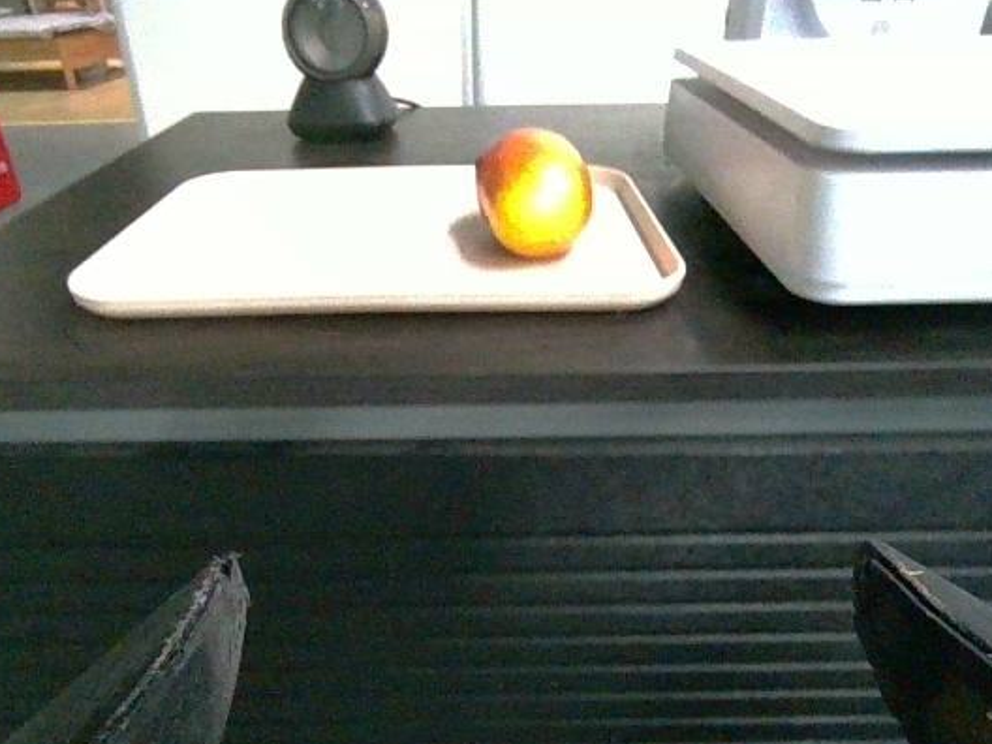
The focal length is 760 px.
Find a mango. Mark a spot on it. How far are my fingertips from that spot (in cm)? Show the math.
Where the fingertips would meet: pixel (544, 569), depth ≈ 10.0 cm
Mango: pixel (534, 192), depth ≈ 38.0 cm
Forward = object depth - fingertip depth = 38.0 - 10.0 = 28.0 cm
Right of the fingertips ≈ 1.9 cm
Down from the fingertips ≈ -12.7 cm
Distance = √(forward² + right² + down²) = √(28.0² + 1.9² + (-12.7)²) = 30.8 cm
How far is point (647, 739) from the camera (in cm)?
40.5
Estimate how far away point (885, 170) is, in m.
0.29
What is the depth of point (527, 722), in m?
0.40
